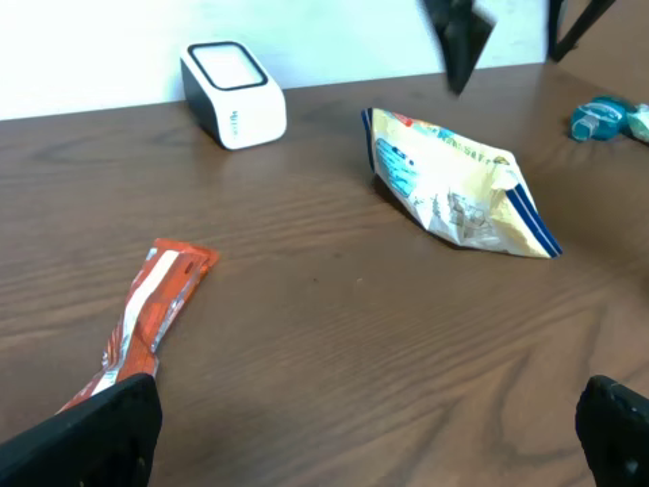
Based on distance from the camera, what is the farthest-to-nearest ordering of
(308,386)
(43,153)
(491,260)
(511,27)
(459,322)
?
(511,27) > (43,153) > (491,260) > (459,322) > (308,386)

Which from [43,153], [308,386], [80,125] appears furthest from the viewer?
[80,125]

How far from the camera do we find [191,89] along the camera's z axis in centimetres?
53.7

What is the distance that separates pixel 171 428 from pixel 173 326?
7.9 cm

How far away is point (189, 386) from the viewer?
0.292 metres

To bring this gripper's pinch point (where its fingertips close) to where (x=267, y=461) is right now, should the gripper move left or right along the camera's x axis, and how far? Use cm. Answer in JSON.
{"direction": "left", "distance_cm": 4.1}

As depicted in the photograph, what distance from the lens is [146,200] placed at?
1.440 ft

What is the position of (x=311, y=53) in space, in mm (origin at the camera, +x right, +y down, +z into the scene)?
(-18, -290, 672)

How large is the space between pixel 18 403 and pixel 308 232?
0.247 m

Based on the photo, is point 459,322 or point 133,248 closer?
point 459,322

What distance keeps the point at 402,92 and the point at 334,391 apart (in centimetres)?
57.2

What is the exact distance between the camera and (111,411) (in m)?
0.087

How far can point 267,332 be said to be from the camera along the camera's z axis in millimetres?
330

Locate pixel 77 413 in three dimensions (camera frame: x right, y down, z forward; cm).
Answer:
(-4.3, 3.0, 8.1)

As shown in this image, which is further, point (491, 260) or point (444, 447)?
point (491, 260)

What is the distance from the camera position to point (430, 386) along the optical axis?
0.304m

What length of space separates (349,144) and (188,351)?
0.350 meters

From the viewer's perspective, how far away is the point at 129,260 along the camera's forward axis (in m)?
0.375

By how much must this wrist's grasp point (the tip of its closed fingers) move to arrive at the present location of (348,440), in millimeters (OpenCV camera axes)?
(7, 88, 176)

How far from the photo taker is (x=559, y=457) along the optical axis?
0.880 ft

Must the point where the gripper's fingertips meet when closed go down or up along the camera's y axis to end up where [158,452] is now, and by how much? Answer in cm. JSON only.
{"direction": "down", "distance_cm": 8.6}

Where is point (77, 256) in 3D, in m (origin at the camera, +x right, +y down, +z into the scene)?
(-0.199, 0.010, 0.375)

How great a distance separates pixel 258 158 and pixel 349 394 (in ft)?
1.030

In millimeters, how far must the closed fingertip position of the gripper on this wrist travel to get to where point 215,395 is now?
217

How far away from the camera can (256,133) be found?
52.9 centimetres

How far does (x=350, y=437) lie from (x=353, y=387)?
35 millimetres

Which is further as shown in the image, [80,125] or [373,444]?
[80,125]
